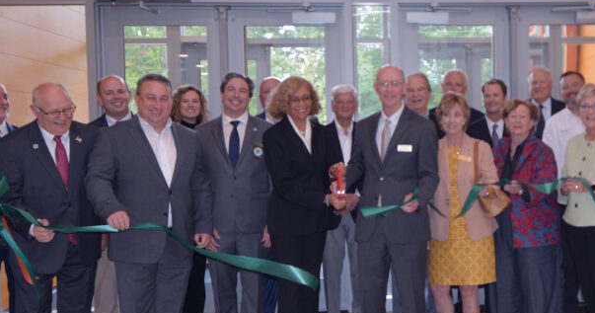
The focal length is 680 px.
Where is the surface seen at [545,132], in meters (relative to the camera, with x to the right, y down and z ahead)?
(1.74, -0.17, 4.67)

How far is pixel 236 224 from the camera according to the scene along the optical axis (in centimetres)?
426

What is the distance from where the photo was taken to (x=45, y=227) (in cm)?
361

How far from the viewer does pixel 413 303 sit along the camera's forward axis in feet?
12.3

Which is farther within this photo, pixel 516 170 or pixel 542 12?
pixel 542 12

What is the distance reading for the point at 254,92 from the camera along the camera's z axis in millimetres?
6171

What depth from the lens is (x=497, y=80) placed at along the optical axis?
15.4 feet

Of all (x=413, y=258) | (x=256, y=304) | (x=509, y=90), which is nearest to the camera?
(x=413, y=258)

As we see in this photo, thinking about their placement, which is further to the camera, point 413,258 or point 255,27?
point 255,27

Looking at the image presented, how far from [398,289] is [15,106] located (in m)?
3.92

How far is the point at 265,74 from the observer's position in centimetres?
625

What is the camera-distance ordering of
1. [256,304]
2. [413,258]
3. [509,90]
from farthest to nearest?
[509,90], [256,304], [413,258]

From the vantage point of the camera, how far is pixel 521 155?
409 cm

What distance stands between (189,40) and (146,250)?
2998 millimetres

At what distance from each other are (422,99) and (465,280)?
51.2 inches

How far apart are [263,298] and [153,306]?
96cm

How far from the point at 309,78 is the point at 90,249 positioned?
3.00 metres

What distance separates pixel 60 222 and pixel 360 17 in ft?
11.3

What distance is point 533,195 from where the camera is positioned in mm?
4039

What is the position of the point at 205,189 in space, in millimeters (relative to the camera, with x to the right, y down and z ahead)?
(-523, 190, 3978)

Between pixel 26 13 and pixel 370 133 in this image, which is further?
pixel 26 13

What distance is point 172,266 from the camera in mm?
3843

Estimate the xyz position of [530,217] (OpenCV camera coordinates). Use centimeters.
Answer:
(144, 38, 408)
